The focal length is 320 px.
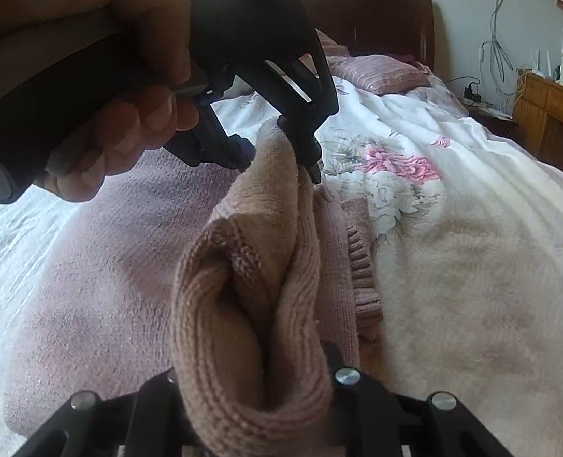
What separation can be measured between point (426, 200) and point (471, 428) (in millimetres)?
304

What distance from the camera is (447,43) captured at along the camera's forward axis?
1.541 m

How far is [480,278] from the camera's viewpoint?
23.4 cm

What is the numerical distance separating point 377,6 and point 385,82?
890 millimetres

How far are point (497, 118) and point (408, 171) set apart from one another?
1.574 metres

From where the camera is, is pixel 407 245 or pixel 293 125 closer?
pixel 293 125

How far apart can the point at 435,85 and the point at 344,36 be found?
2.222 ft

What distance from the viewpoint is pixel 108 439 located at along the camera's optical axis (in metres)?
0.060

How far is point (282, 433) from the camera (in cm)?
6.3

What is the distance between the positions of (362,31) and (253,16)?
1718 mm

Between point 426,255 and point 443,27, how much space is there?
197.2 centimetres

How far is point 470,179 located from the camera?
0.384 metres

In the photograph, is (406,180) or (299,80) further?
(406,180)

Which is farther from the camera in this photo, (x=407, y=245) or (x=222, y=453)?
(x=407, y=245)

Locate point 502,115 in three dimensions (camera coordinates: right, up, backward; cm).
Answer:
(132.7, 67.9, -147.3)

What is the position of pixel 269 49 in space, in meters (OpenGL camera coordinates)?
(-0.005, 0.083, -0.131)

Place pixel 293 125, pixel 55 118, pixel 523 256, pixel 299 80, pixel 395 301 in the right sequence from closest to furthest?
pixel 55 118 → pixel 299 80 → pixel 293 125 → pixel 395 301 → pixel 523 256

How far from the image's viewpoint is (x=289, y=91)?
165 mm

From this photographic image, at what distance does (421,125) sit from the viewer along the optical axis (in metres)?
0.629

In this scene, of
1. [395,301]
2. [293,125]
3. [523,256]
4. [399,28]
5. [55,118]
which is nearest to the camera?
[55,118]

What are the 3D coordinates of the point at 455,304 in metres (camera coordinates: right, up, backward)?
(0.136, -0.057, -0.216)

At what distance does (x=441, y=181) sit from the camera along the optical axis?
35.9cm

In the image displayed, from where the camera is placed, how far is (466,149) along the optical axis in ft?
1.527
